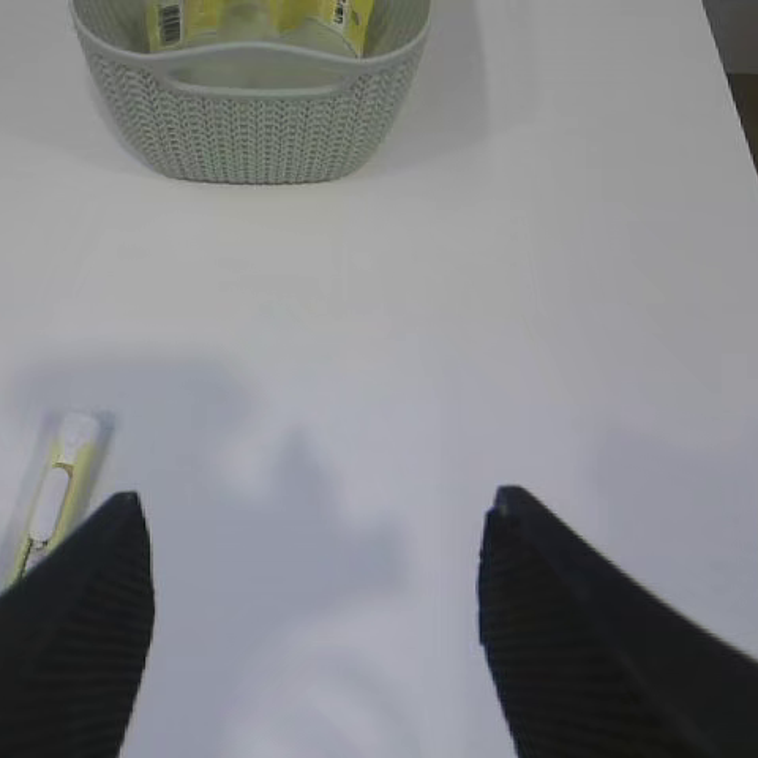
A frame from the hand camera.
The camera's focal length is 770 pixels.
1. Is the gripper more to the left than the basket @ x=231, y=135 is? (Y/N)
N
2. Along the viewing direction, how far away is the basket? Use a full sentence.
From the lens, the basket is about 337mm away.
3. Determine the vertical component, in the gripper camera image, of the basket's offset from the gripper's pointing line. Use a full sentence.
To bring the jaws onto the basket vertically in the wrist view, the gripper should travel 19mm up.
